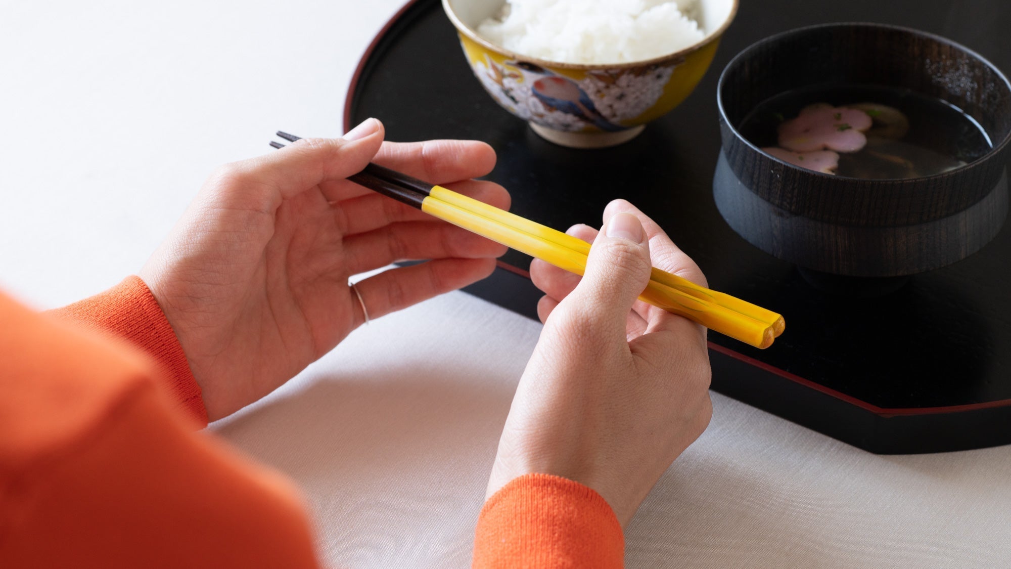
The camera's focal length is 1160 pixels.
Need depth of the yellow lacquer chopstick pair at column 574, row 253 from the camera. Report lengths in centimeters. 44.8 cm
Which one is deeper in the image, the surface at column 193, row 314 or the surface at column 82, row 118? the surface at column 82, row 118
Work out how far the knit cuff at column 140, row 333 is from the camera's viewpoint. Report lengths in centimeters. 46.3 cm
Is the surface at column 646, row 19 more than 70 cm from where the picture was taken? no
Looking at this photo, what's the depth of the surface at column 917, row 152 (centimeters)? 50.0 cm
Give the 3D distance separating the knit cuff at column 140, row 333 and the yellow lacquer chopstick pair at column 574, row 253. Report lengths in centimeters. 17.5 cm
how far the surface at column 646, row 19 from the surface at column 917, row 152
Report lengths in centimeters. 13.8 cm
